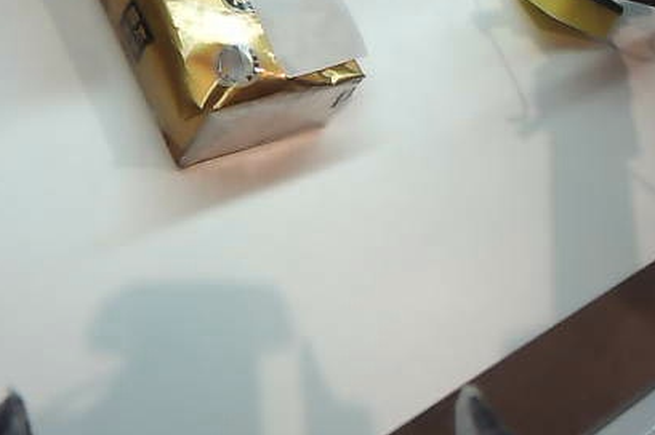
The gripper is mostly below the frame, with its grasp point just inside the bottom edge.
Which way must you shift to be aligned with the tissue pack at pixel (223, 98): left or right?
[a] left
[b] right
[a] left
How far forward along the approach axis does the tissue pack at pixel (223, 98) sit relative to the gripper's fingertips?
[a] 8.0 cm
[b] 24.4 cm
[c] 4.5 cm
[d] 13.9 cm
[b] 24.4 cm
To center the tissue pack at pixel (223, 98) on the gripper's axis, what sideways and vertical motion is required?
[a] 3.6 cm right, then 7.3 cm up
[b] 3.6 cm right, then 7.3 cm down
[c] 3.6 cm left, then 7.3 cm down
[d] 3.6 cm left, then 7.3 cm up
[c] 3.6 cm left, then 7.3 cm down
